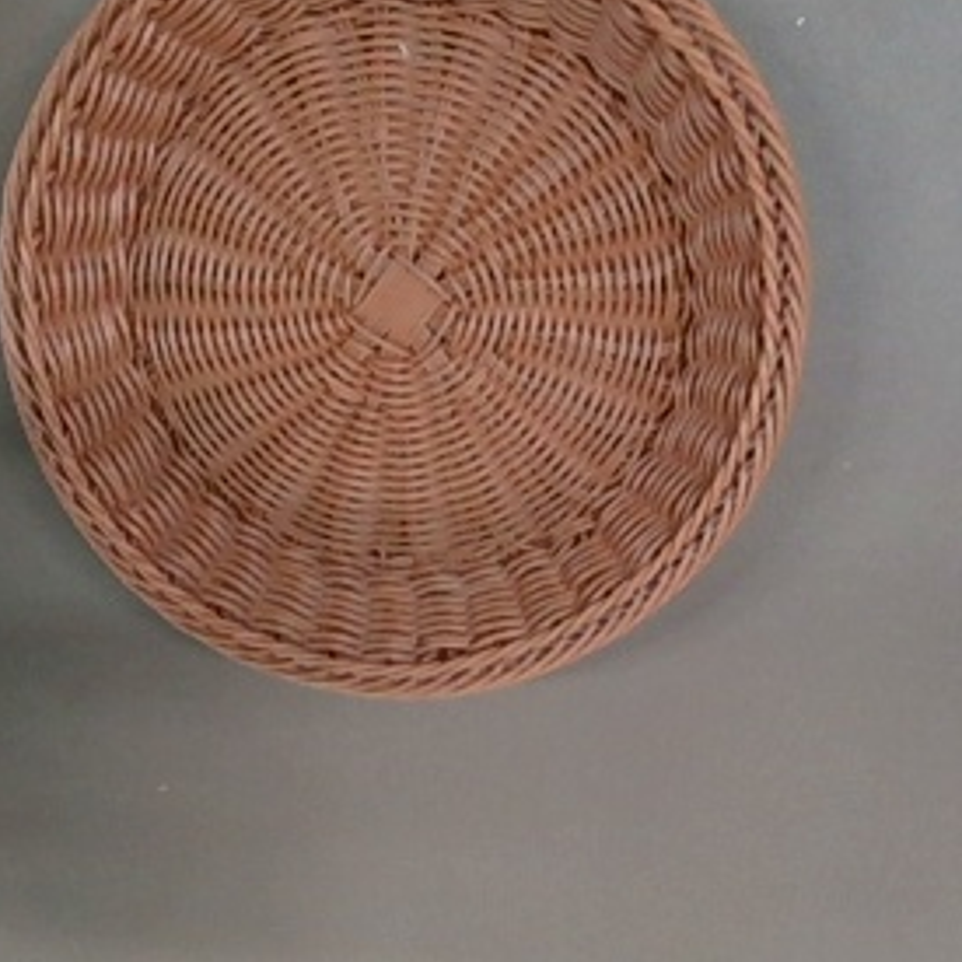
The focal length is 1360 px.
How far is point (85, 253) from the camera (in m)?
0.517
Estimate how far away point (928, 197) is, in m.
0.511
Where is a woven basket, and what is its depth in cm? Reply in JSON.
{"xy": [404, 239], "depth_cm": 52.0}
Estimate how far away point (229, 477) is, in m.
0.553
